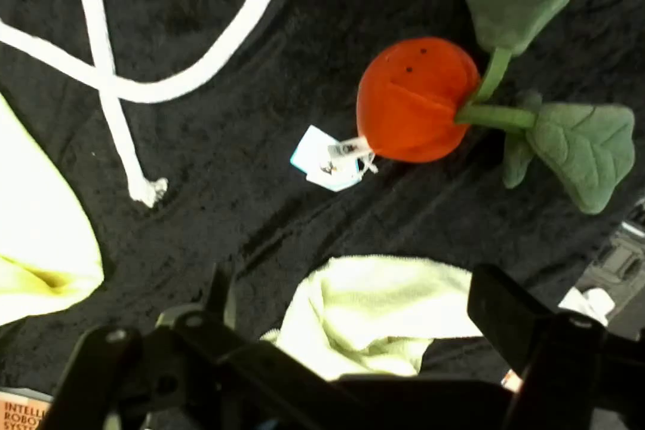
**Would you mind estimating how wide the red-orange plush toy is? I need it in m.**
0.061 metres.

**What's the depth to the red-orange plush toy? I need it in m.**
0.250 metres.

